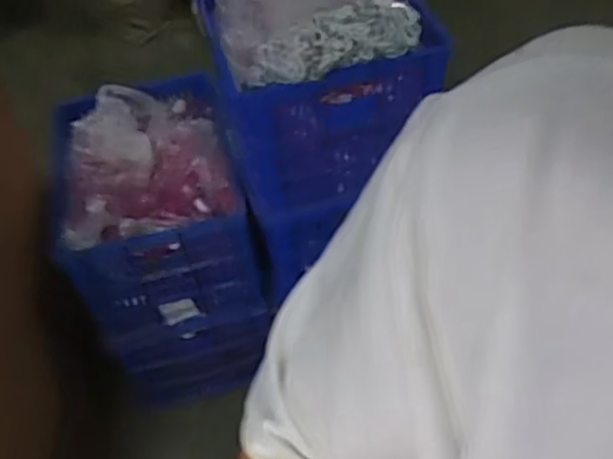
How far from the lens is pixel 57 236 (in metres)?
1.241

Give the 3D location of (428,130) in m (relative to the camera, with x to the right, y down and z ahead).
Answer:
(0.041, -0.033, 0.225)

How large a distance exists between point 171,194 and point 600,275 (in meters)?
1.203

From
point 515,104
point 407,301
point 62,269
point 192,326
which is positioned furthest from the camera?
point 192,326

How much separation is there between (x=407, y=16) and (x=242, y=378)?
86.5cm

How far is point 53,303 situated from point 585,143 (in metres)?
1.235

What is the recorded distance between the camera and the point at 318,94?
3.423 feet

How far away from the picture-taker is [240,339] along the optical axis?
56.86 inches

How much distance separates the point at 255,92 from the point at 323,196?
257 mm

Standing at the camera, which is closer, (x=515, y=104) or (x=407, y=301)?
(x=515, y=104)

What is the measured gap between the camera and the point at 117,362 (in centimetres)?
142.7

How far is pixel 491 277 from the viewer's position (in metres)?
0.206

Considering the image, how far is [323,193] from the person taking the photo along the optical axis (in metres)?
1.191

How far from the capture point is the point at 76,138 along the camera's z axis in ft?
4.869

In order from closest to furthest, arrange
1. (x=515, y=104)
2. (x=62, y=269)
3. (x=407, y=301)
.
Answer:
1. (x=515, y=104)
2. (x=407, y=301)
3. (x=62, y=269)

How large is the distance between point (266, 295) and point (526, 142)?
1187 mm

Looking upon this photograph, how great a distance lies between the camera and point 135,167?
139.7 centimetres

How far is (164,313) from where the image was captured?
1.367 m

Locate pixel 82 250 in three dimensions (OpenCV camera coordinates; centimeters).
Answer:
(-39.7, 3.8, 121.3)

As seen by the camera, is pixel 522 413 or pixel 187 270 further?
pixel 187 270

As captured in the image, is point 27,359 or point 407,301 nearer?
point 407,301

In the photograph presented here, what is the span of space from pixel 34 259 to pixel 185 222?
0.878 ft

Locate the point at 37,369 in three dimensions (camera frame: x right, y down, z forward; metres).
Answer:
(-0.527, 0.276, 1.347)
